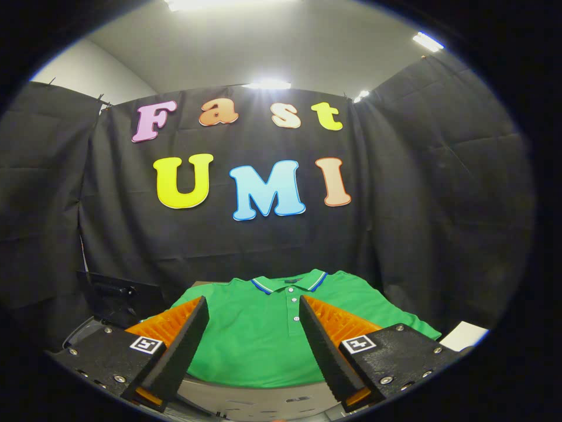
How far does the spot at pixel (271, 82) lie from the point of view of this shot? Answer in a sentence. Looking through the camera, the spot at pixel (271, 82) is about 82.2 inches away.
How far does the spot at pixel (336, 241) lie from the point of view of this shot? Answer in a sentence. Looking through the camera, the spot at pixel (336, 241) is about 37.7 inches away.
How far does the spot at pixel (195, 196) lie from the point of view of this shot? Answer in a sentence. Looking through the camera, the spot at pixel (195, 196) is about 34.8 inches away.
How far does the spot at pixel (373, 235) lie from the point of view of this shot? Answer in a sentence. Looking through the camera, the spot at pixel (373, 235) is about 37.6 inches away.
How far does the spot at pixel (192, 145) lie from the point of view of this shot? Answer in a sentence. Looking through the camera, the spot at pixel (192, 145) is about 35.8 inches away.
How far does the spot at pixel (413, 199) lie from the point of view of this shot? Answer in a sentence. Looking through the camera, the spot at pixel (413, 199) is about 29.1 inches away.
Give me the depth of the spot at pixel (373, 261). Answer in a sentence. The distance between the lens and the spot at pixel (373, 261) is 37.0 inches.
